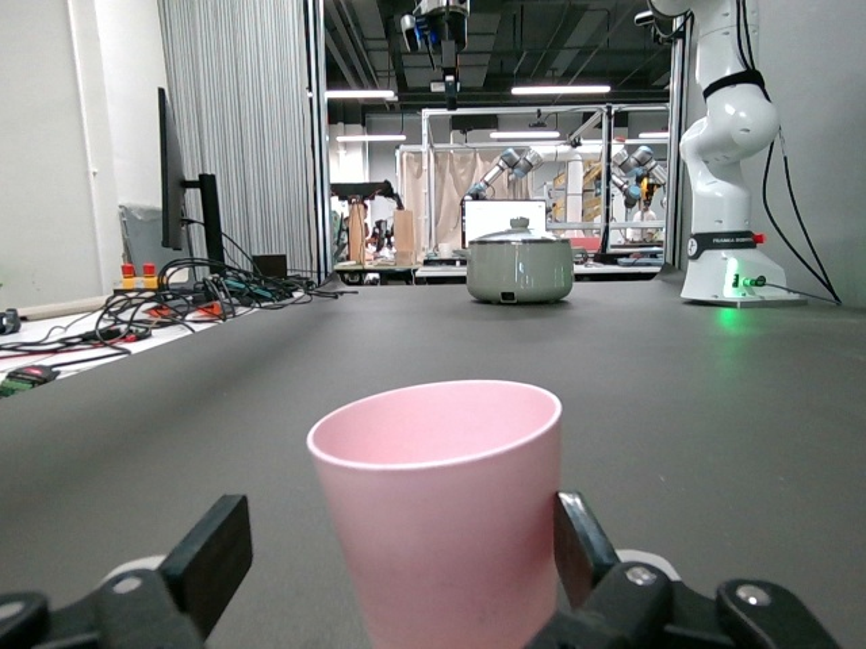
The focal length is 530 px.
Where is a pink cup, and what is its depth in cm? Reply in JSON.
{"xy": [440, 472], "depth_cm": 13.0}
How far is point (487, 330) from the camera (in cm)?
82.1
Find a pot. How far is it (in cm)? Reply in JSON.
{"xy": [518, 264], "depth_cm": 113.2}
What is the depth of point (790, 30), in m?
1.076
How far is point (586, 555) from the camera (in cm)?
11.9
